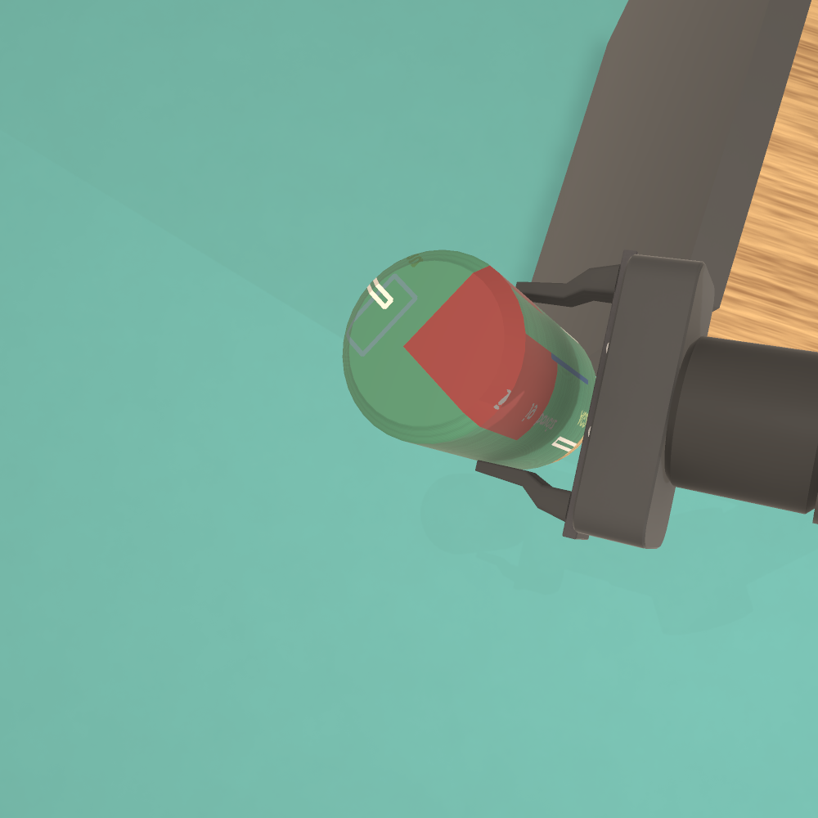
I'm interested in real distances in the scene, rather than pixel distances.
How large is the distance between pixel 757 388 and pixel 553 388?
77mm

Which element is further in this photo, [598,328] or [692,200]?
[598,328]

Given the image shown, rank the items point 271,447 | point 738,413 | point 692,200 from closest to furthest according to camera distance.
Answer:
point 738,413 < point 692,200 < point 271,447

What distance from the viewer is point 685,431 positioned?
339mm

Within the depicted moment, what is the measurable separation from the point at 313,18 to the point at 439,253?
1189 mm

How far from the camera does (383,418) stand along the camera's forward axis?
1.123 ft

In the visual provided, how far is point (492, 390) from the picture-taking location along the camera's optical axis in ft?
1.07

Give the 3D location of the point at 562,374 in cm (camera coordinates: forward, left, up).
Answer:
(37.7, -6.3, 1.4)

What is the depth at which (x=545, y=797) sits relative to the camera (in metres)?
1.30

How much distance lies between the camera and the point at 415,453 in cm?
134.0

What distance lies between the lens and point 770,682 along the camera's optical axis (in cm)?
132.2

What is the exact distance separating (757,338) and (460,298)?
467 millimetres

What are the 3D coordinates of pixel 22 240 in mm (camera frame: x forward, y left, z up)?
(1356, 571, 248)

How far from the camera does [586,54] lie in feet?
4.59

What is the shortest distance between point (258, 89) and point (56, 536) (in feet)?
2.38

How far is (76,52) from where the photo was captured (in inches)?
54.44

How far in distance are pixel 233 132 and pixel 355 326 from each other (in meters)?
1.12

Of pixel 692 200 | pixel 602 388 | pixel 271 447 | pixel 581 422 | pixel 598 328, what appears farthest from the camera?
pixel 271 447

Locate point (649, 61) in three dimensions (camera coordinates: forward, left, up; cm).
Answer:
(83.8, -21.9, 31.7)

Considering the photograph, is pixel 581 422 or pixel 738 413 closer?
pixel 738 413

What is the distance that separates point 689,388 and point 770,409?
0.03m

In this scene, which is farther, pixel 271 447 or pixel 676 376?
pixel 271 447

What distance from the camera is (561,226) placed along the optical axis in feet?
3.85
